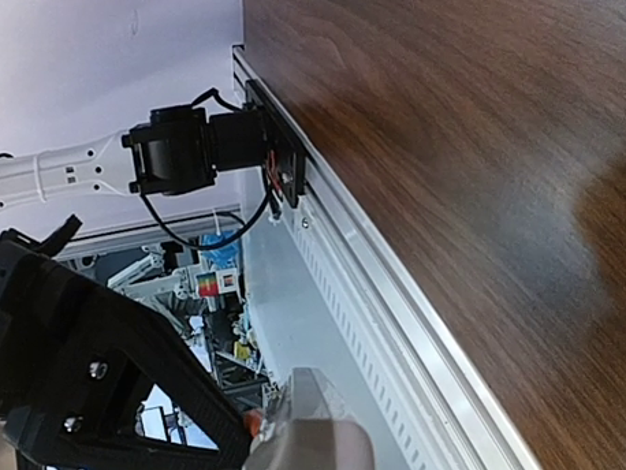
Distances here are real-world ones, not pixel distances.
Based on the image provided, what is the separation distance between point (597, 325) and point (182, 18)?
602mm

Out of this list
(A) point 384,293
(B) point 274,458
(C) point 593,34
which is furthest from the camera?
(A) point 384,293

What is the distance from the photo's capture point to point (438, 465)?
0.255 meters

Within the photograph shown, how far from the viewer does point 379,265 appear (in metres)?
0.302

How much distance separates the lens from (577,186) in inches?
5.43

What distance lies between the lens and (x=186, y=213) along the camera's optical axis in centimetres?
76.7

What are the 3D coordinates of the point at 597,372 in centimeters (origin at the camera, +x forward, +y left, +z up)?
(13.8, -10.1, -4.7)

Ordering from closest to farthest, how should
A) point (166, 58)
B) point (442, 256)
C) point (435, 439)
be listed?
point (442, 256) → point (435, 439) → point (166, 58)

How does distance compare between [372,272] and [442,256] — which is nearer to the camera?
[442,256]

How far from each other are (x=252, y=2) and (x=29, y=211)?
47.8cm

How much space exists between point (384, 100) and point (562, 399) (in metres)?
0.181

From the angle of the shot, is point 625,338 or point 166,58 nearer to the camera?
point 625,338

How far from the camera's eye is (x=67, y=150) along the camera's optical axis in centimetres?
40.7

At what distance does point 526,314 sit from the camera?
0.173 metres

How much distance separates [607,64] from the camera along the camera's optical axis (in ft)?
0.377

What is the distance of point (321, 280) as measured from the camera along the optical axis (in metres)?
0.423

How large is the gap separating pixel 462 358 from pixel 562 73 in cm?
14.7

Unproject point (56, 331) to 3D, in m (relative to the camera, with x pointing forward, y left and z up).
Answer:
(0.131, 0.082, -0.031)

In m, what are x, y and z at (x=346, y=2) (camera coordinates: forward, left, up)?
(0.271, -0.023, 0.148)

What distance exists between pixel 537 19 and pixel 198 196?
2.210 feet

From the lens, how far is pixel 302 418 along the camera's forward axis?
69 millimetres

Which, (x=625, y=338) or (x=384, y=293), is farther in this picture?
(x=384, y=293)

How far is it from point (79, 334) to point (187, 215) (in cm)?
65.3
